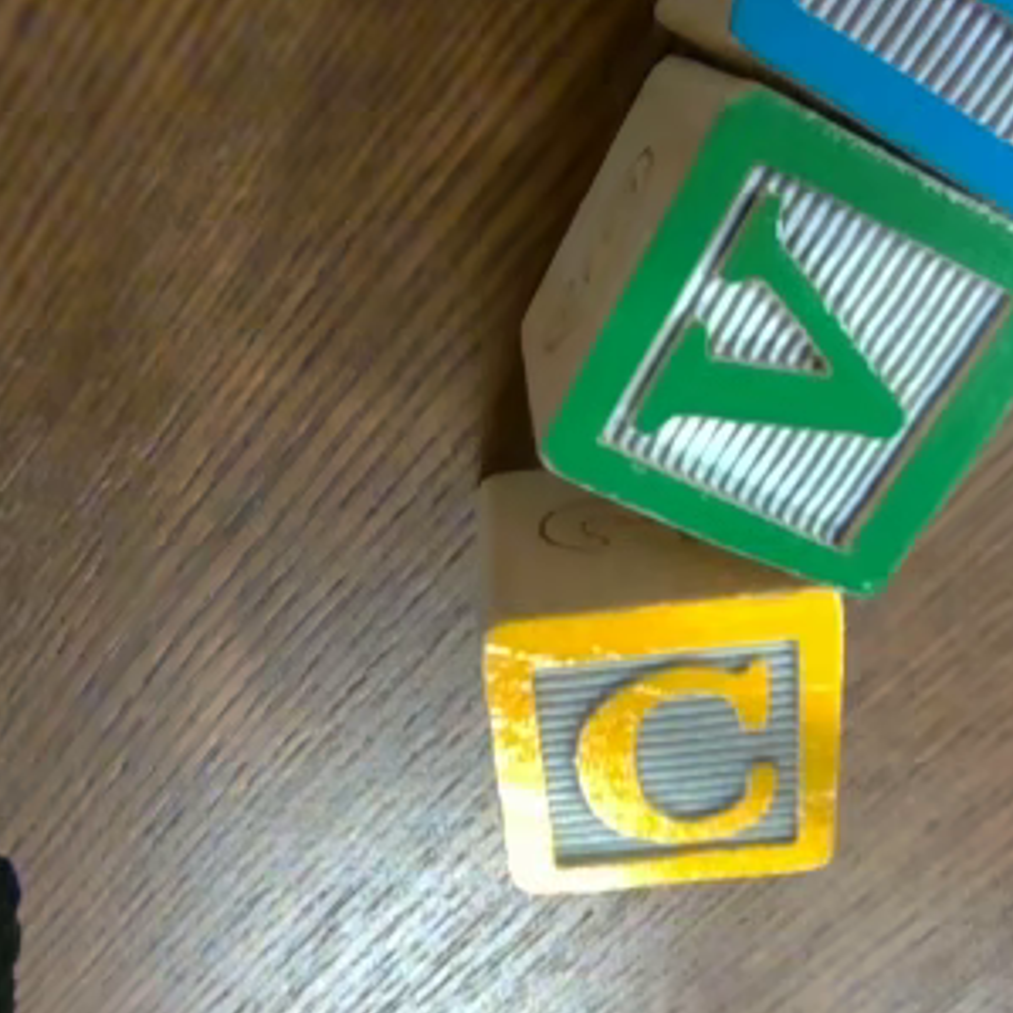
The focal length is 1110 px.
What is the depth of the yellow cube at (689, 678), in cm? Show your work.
Real span: about 3.0 cm
Edges: (485, 683), (841, 676)
Apparent span = sqrt((841 - 485)^2 + (683 - 676)^2) = 356 px
Distance = focal length * real span / apparent span = 1110 * 3.0 / 356 = 9.4 cm
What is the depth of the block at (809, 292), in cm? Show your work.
Real span: about 2.9 cm
Edges: (685, 526), (883, 156)
Apparent span = sqrt((883 - 685)^2 + (526 - 156)^2) = 420 px
Distance = focal length * real span / apparent span = 1110 * 2.9 / 420 = 7.7 cm
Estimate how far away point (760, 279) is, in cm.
7.6
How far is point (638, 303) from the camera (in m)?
0.077
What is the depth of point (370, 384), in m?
0.111
